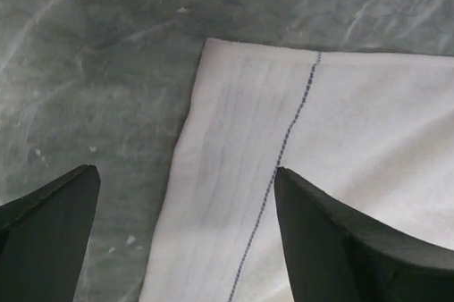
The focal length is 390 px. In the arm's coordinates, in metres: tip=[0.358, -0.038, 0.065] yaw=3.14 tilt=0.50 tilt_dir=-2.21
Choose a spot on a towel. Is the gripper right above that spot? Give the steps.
Towel: at (434, 138)
Where the gripper would land: (153, 108)
Gap right in the picture ≈ 0.207 m
Gap up in the picture ≈ -0.054 m
Picture right, in the arm's axes = (cos(yaw), sin(yaw)) = (cos(3.14), sin(3.14)) = (-1.000, 0.002)
Picture up, in the arm's axes = (-sin(yaw), cos(yaw)) = (-0.002, -1.000)
Move = gap right × picture right + gap up × picture up = 0.207 × (-1.000, 0.002) + (-0.054) × (-0.002, -1.000) = (-0.207, 0.054) m
New position = tip + move = (0.358, -0.038) + (-0.207, 0.054) = (0.151, 0.016) m
Distance to move = √((-0.207)² + 0.054²) = 0.214 m
Lined up (within 0.02 m)? 0.214 ≥ 0.02, so no
